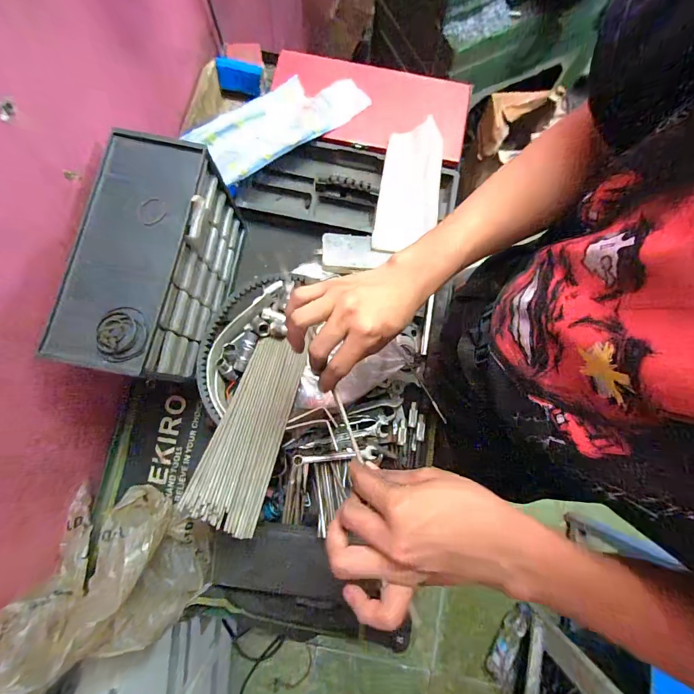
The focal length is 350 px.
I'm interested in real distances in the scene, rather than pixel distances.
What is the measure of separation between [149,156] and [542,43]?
1.236 meters

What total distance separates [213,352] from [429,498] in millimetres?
406

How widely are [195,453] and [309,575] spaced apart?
0.842 ft

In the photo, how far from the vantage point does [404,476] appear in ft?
0.981

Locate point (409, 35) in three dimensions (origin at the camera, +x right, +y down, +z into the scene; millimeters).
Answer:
(190, -944, 1065)

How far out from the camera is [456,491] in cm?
26.1

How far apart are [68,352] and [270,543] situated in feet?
1.208

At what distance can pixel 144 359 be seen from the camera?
0.399m

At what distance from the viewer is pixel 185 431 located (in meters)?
0.579

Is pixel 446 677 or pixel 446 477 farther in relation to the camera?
pixel 446 677

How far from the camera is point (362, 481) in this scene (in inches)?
11.29

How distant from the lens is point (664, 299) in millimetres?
218

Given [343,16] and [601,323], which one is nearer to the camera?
[601,323]

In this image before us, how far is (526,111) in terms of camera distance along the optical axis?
1.055m

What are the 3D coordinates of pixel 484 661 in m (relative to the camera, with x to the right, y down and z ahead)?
(0.472, 1.076, 1.205)

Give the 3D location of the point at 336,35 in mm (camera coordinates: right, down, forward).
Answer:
(-47, -1365, 1542)

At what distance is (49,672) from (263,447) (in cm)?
32.4

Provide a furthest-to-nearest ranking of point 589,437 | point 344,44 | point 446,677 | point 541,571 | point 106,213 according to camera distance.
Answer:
point 344,44 → point 446,677 → point 106,213 → point 589,437 → point 541,571

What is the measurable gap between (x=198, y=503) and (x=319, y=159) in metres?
0.604

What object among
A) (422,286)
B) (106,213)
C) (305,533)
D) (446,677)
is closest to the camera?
(422,286)

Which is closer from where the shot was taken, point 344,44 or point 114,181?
point 114,181

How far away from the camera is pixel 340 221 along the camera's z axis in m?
0.631

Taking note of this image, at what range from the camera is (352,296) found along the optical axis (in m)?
0.323
